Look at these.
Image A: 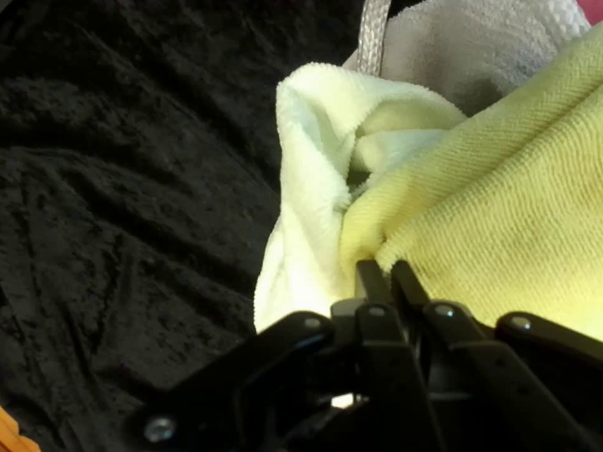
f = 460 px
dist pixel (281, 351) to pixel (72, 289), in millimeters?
362 millimeters

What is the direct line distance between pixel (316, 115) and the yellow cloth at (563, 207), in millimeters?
104 millimeters

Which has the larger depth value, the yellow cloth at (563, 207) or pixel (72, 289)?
pixel (72, 289)

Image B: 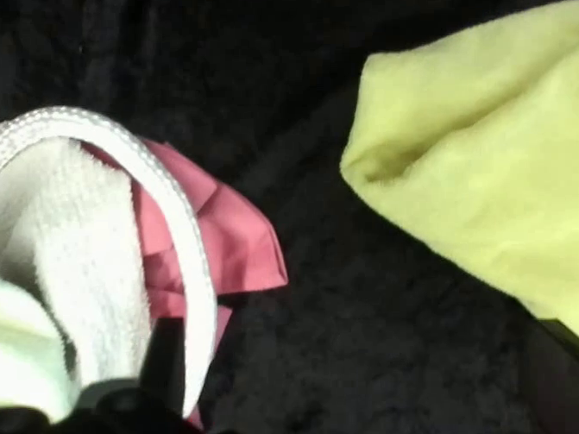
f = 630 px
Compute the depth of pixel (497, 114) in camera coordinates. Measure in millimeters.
290 millimeters

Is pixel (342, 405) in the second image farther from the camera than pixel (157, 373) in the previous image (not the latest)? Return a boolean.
false

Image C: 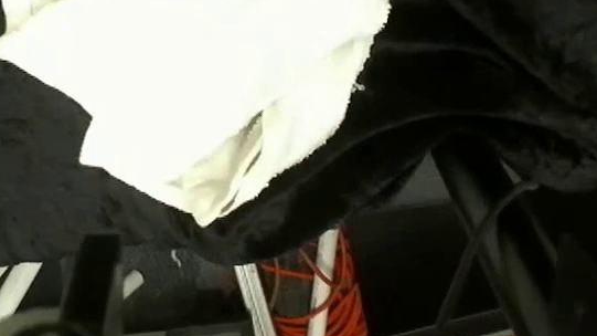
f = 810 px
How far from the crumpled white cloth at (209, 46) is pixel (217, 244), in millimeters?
149 millimeters

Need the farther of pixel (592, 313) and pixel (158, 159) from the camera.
pixel (158, 159)

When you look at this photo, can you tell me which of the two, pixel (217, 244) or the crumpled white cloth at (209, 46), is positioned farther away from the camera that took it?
pixel (217, 244)

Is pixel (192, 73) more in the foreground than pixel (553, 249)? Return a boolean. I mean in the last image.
false

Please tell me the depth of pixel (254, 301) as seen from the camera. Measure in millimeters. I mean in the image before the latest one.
349 millimeters

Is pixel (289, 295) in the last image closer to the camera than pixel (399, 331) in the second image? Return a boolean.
false

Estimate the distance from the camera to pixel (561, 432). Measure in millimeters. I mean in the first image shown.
74 millimeters

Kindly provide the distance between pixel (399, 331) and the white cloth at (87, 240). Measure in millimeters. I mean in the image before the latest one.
174 millimeters

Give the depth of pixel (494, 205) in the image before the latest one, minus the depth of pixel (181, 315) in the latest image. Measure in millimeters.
-1212 millimeters

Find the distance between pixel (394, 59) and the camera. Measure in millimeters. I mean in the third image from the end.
260 millimeters

